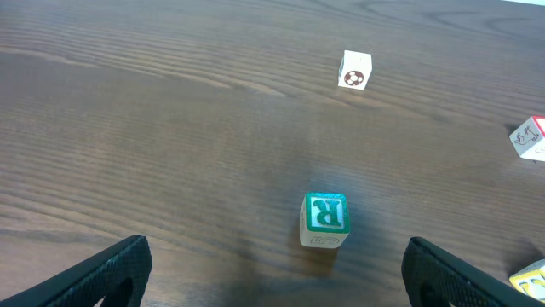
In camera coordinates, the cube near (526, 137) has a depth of twenty-seven centimetres.
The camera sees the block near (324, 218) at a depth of nineteen centimetres.
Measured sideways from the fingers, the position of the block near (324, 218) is four centimetres right.
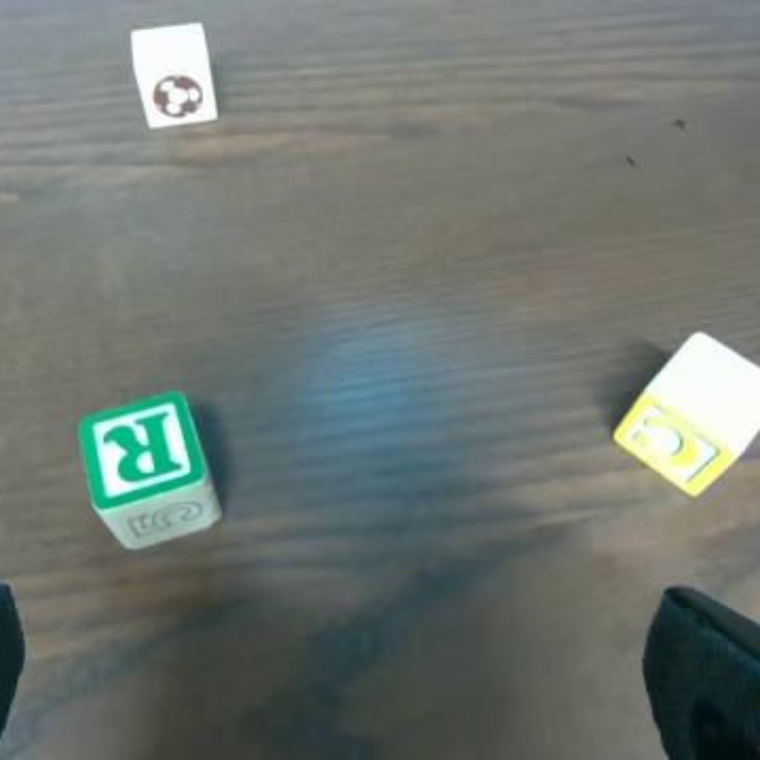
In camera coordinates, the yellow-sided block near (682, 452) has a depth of twenty centimetres.
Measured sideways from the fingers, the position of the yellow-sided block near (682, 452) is ten centimetres right.
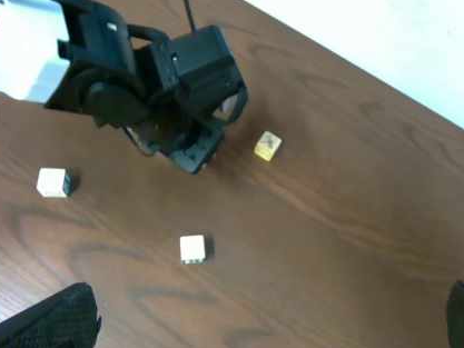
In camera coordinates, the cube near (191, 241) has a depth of forty-eight centimetres.
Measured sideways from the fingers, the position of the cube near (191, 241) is ten centimetres left.
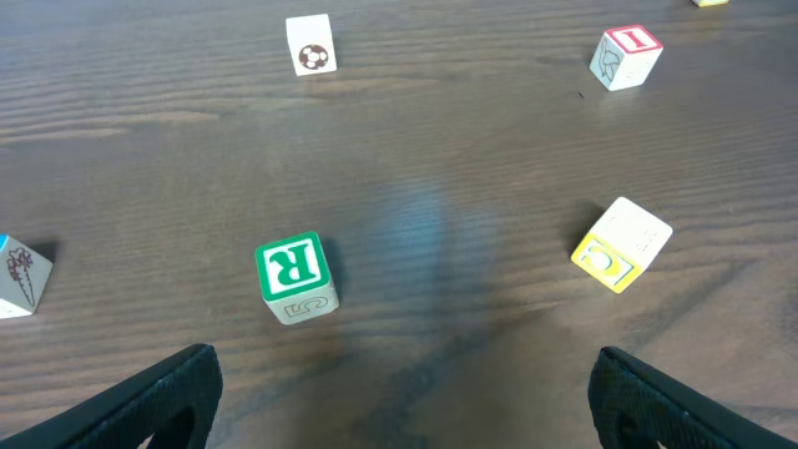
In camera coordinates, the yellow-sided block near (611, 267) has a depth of twenty centimetres.
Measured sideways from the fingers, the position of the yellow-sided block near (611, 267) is ten centimetres right.
